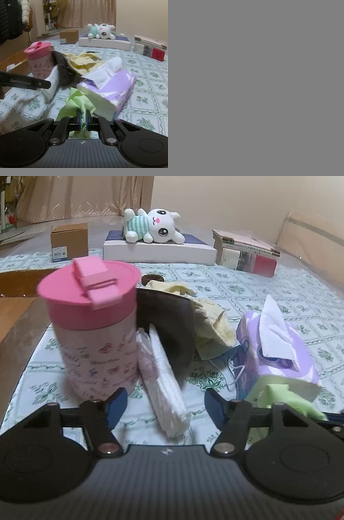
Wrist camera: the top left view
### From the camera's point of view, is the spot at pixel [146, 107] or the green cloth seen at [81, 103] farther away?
the spot at pixel [146, 107]

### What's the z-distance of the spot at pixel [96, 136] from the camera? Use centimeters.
16.8 centimeters

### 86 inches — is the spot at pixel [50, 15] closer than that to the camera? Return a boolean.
true

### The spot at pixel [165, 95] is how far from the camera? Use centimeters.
24.4 centimeters

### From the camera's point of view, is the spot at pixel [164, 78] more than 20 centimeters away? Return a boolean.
true

